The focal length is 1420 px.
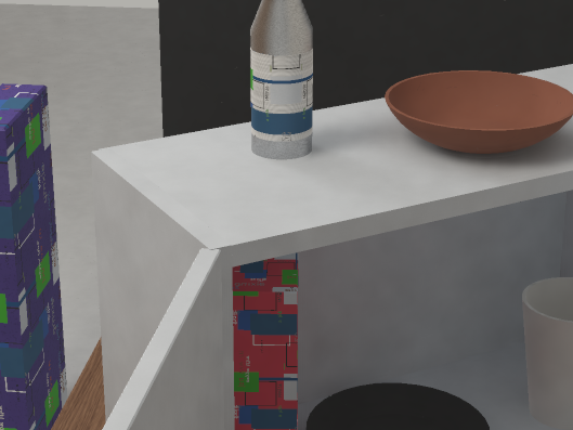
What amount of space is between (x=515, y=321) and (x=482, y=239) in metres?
0.107

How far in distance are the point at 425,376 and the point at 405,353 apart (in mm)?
30

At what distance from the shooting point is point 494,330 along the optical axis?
1397 millimetres

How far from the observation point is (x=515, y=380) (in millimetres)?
1350

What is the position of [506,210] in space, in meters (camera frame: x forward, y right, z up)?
(1.350, 0.208, 0.004)

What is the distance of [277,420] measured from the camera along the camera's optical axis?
112.9 cm

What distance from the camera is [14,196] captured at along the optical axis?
248.1cm

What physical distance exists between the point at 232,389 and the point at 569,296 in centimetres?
42.8

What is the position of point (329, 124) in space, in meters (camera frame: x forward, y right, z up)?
(1.176, 0.036, 0.075)

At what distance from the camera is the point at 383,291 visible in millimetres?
1311

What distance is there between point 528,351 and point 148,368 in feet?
1.822

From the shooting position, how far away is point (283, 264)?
1130 mm

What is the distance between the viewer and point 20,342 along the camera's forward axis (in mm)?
2570

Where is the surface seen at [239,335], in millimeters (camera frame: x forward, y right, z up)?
(1099, -36, -93)

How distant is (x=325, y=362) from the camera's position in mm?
1306

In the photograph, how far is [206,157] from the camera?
1103 millimetres

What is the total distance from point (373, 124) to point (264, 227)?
0.766ft
